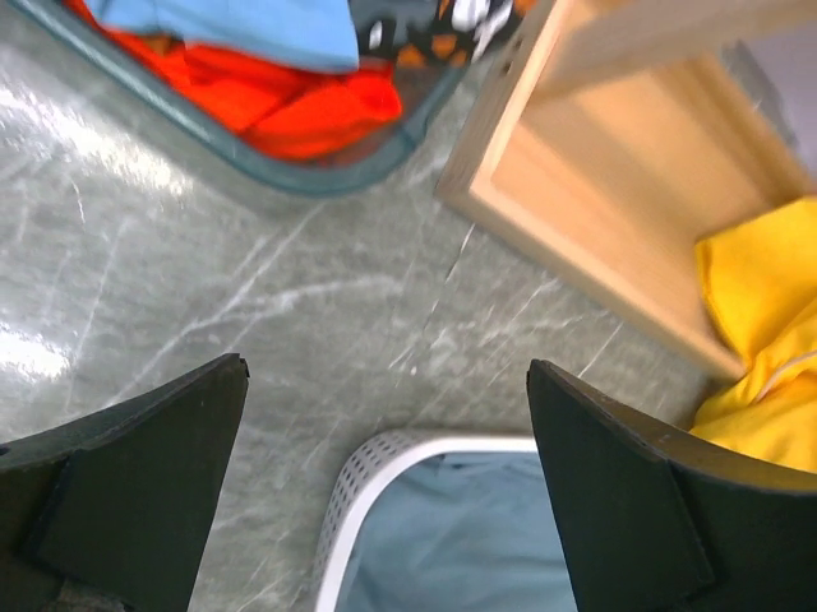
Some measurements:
Current distance from fingertips to the camouflage-print garment seen at (406, 32)? No need to be exact. Write numbers in words. -> Twenty centimetres
For alignment with the teal basket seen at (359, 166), is a left correction of the hand required? Yes or no? -> Yes
In this image, is the orange garment seen at (294, 114) less than 10 centimetres from the tips of the fingers? Yes or no? -> No
Question for the scene: gripper goes 27 centimetres ahead in its facing direction — is the teal basket still beyond it? Yes or no? -> No
